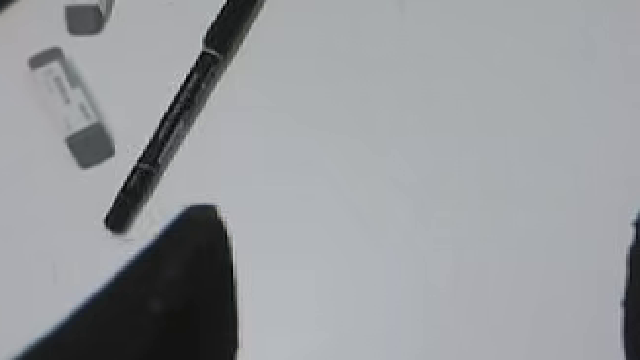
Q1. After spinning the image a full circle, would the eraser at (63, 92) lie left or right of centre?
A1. Left

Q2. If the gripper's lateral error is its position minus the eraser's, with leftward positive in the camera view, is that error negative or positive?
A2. Negative

